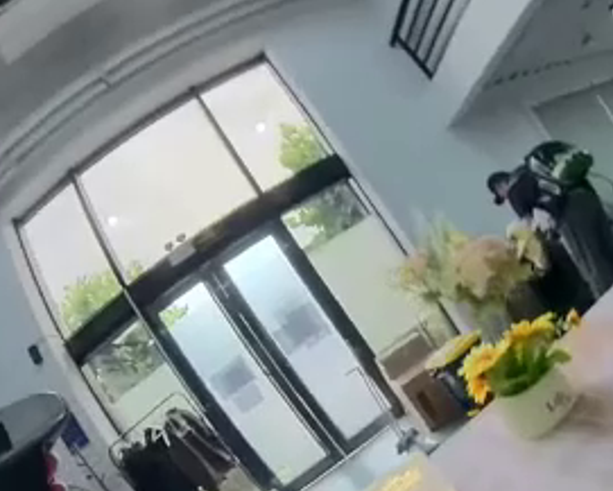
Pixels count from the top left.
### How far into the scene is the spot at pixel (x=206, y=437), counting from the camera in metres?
2.72

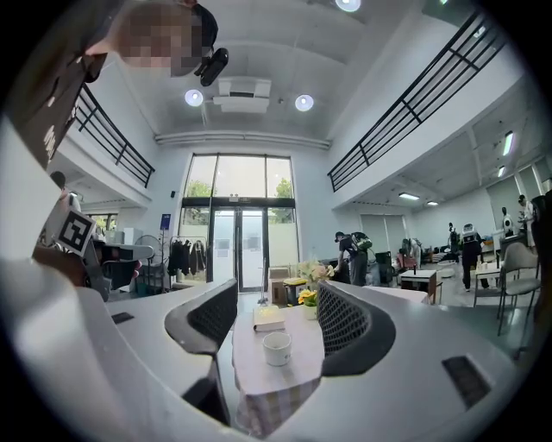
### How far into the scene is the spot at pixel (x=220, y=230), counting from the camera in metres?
3.42

